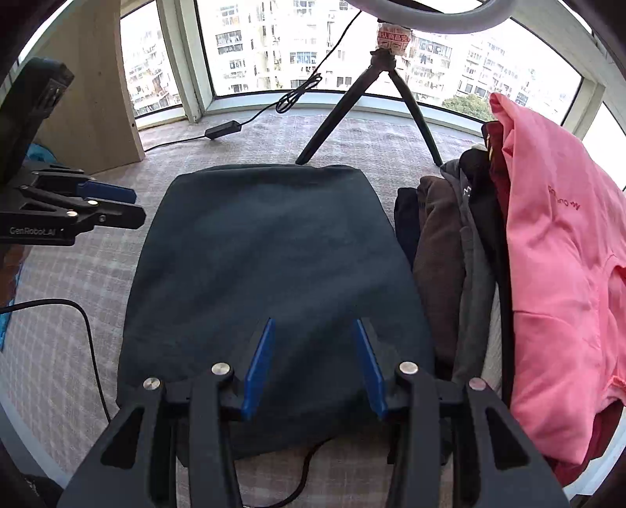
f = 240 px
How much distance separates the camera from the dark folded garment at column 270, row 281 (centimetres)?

~19.3cm.

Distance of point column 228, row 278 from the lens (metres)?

~0.196m.

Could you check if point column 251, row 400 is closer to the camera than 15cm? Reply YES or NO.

YES.

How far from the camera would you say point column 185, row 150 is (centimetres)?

~34.7cm.

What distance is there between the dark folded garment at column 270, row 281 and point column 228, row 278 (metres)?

~0.037m.

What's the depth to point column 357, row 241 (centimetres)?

~21.1cm.

